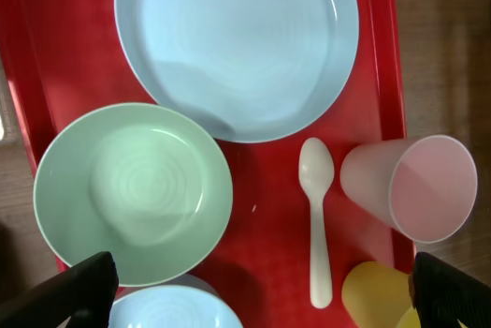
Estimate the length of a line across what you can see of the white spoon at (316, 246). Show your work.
True size ≈ 15.8 cm
Opposite edges: (316, 138), (316, 307)
Apparent size = 307 - 138 = 169 px
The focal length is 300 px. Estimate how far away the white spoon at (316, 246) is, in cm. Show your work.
Distance = focal length · true size / apparent size = 300 · 15.8 / 169 = 28.0 cm
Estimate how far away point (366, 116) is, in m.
0.283
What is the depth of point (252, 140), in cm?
23.8
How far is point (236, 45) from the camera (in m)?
0.242
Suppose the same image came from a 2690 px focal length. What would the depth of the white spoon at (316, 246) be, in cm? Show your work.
Distance = focal length · true size / apparent size = 2690 · 15.8 / 169 = 251.5 cm
